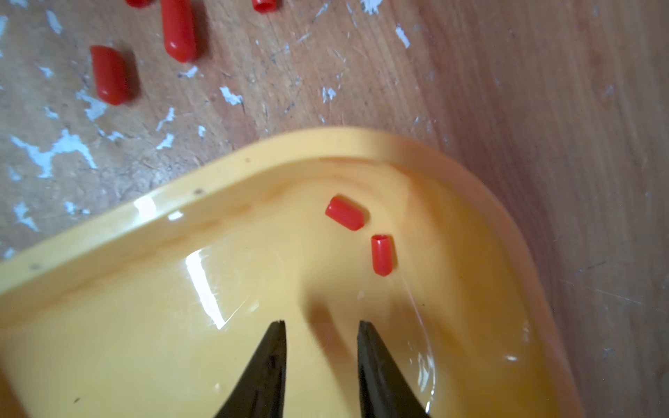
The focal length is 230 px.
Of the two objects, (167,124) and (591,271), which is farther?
(591,271)

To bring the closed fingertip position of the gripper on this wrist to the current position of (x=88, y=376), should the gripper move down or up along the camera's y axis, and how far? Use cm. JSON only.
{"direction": "down", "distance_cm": 2.9}

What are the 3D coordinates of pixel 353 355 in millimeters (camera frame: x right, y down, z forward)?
(13, 74, 124)

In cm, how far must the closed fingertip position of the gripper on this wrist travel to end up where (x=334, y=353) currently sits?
3.6

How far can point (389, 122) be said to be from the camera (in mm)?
115

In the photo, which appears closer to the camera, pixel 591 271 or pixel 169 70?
pixel 169 70

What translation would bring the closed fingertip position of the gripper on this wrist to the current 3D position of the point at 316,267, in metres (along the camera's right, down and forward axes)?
(-0.007, -0.022, 0.023)

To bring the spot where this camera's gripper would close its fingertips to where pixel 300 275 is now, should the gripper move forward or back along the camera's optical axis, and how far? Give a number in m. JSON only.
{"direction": "forward", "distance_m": 0.023}

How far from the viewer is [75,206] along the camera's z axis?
0.11 m

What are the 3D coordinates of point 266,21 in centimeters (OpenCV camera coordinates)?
(-2.8, -7.8, 10.7)

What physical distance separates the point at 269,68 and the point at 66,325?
0.496 feet

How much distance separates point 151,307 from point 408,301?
0.421 ft

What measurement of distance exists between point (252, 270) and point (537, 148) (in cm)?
15.7

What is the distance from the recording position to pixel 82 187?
0.11 meters

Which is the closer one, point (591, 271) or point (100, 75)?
point (100, 75)

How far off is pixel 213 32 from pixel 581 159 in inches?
7.61

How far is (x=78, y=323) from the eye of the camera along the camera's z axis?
0.11 metres

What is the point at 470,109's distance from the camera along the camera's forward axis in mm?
117

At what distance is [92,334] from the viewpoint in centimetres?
11.5

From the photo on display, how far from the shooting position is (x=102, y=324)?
0.11 m

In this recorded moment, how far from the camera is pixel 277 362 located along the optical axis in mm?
78

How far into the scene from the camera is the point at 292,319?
121mm

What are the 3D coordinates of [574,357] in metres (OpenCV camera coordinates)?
(0.141, 0.081, 0.135)

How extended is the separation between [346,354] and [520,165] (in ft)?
0.42
